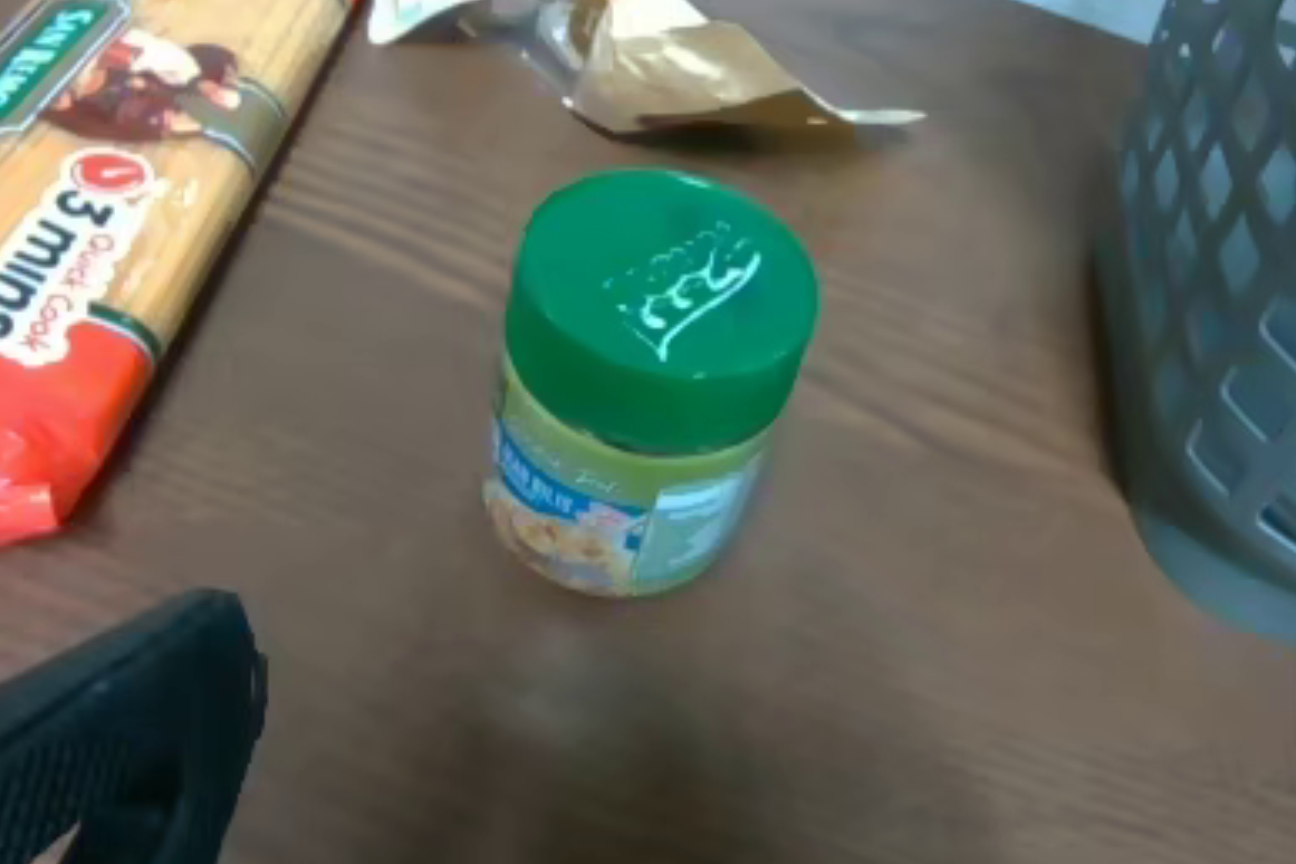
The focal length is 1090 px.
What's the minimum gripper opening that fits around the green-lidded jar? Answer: 5.9 cm
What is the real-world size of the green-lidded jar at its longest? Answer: 10.1 cm
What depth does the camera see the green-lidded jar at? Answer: 21.0 cm
